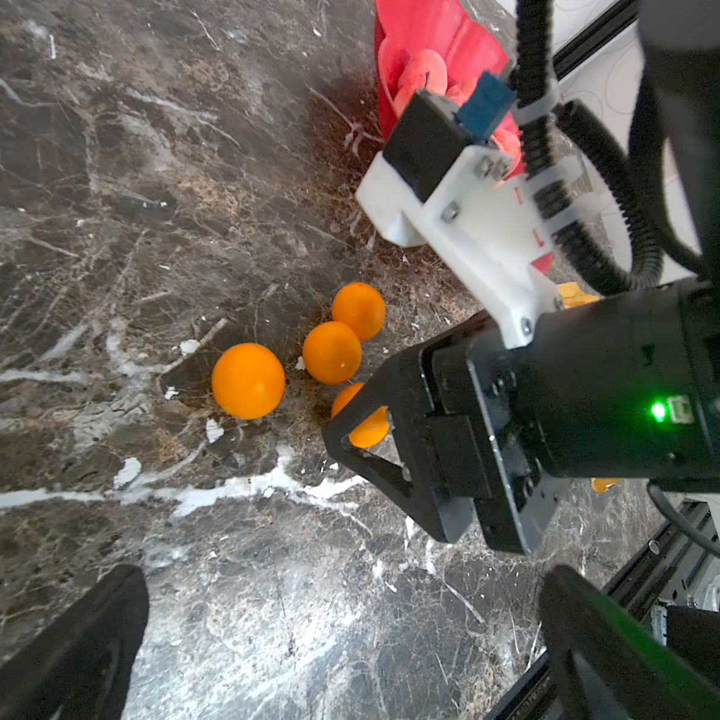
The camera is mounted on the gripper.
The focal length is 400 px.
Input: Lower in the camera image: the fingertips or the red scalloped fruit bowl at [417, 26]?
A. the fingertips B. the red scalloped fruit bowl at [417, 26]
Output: A. the fingertips
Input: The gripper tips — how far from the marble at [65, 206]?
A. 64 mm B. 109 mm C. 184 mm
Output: C. 184 mm
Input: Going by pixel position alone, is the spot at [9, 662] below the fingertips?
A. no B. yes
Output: B. yes
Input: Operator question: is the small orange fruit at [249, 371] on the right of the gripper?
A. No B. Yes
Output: A. No
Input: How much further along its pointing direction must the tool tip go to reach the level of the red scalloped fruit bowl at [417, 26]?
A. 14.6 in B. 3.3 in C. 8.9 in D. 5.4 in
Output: A. 14.6 in
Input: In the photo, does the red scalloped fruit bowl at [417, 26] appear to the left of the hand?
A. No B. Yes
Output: A. No
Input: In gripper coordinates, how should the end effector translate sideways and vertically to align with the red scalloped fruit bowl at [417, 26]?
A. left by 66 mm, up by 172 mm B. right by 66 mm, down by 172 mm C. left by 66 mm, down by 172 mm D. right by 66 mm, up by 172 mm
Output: D. right by 66 mm, up by 172 mm
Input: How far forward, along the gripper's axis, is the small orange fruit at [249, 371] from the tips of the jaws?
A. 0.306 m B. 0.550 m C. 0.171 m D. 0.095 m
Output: D. 0.095 m
